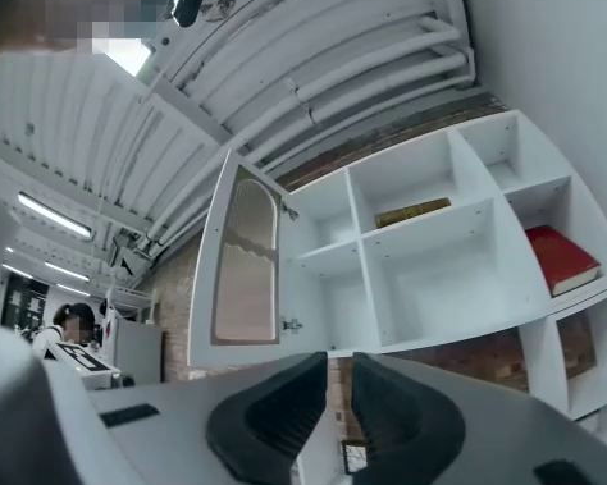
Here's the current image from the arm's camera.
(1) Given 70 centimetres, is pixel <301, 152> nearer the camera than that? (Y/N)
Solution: N.
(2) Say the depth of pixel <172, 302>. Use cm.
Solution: Roughly 202.0 centimetres.
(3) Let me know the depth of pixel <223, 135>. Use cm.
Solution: Roughly 150.8 centimetres.
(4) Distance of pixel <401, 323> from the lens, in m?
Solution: Roughly 0.591 metres.
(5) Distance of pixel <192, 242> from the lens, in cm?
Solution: Roughly 220.7 centimetres.
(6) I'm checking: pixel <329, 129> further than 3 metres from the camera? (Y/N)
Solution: N.
